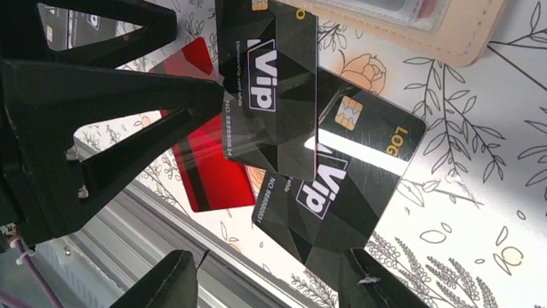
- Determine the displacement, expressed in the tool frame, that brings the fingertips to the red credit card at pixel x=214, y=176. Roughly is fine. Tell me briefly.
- Go 3 cm left, 3 cm down and 10 cm forward.
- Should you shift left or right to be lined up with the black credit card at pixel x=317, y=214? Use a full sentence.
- To bring the tool in line with the black credit card at pixel x=317, y=214, nudge it right.
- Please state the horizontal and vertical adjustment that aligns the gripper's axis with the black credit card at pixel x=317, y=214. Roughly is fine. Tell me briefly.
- You'd move 2 cm right and 3 cm down.
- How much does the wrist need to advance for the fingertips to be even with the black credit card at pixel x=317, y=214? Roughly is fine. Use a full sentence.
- Only counting the approach direction, the black credit card at pixel x=317, y=214 is forward of the fingertip plane by 6 cm.
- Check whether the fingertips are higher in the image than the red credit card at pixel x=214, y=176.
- No.
